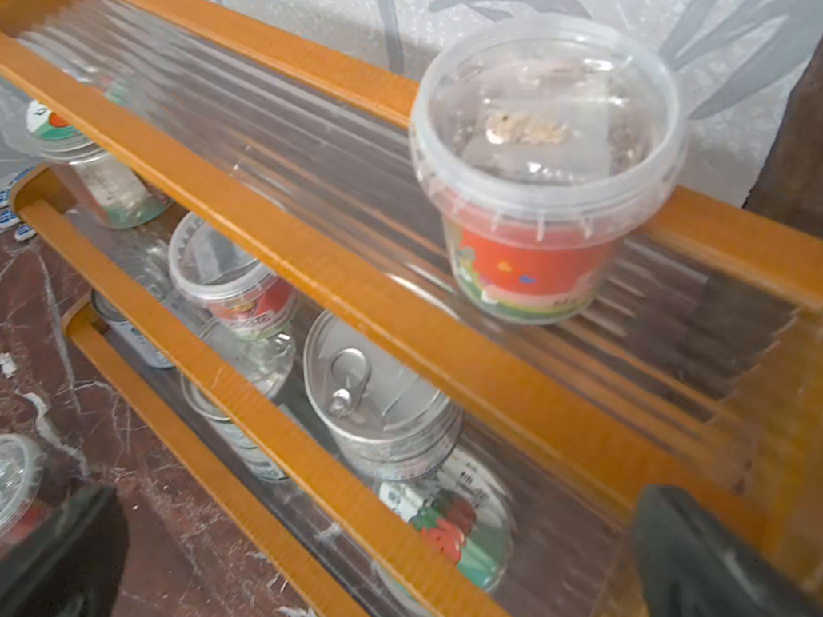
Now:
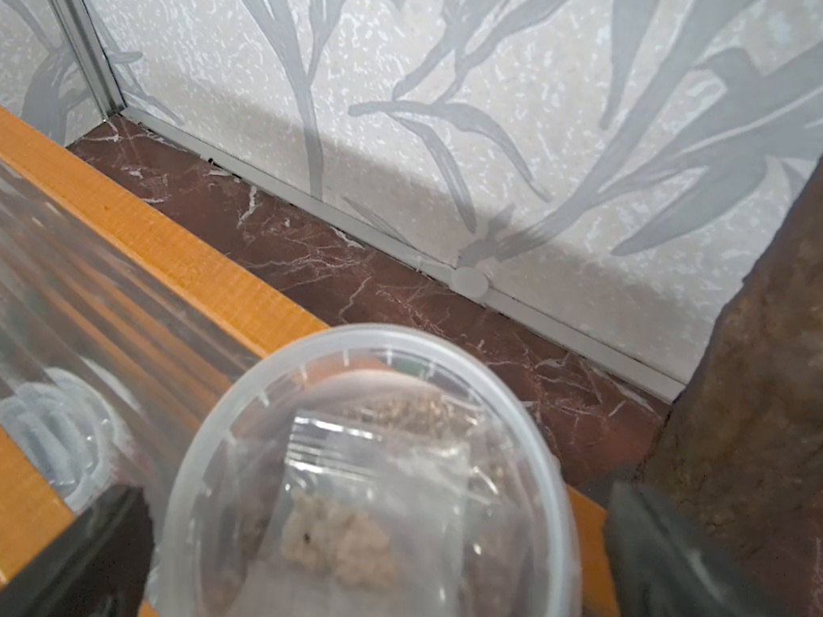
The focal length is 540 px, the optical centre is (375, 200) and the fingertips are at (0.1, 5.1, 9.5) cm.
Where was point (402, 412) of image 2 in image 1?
[554, 74]
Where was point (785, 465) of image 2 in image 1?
out of view
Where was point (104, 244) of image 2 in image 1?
[270, 70]
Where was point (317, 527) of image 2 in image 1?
[506, 123]
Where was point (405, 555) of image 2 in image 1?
[569, 128]
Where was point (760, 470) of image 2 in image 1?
out of view
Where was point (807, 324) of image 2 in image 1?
out of view
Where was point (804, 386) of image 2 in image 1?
out of view
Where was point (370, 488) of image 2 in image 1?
[540, 104]
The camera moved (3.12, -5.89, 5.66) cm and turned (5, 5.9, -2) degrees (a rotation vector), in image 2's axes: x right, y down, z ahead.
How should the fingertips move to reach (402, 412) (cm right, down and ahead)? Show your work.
Match in image 1: (554, 74)
Lens distortion: small, but non-square pixels can throw off triangulation
Estimated depth: about 10.3 cm
Right of the camera: about 0.5 cm
Down from the camera: about 3.8 cm
Offset = (right, down, depth) - fingertips = (0.5, 3.8, 10.3) - (0.1, 5.1, 9.5) = (0.4, -1.3, 0.8) cm
Between the fingers? maybe
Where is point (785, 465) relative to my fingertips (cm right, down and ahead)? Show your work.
Match in image 1: out of view, so can't triangulate
Estimated depth: about 18.4 cm
Right of the camera: about 14.0 cm
Down from the camera: about 8.4 cm
Offset = (right, down, depth) - fingertips = (14.0, 8.4, 18.4) - (0.1, 5.1, 9.5) = (13.9, 3.3, 8.9) cm
Between the fingers? no
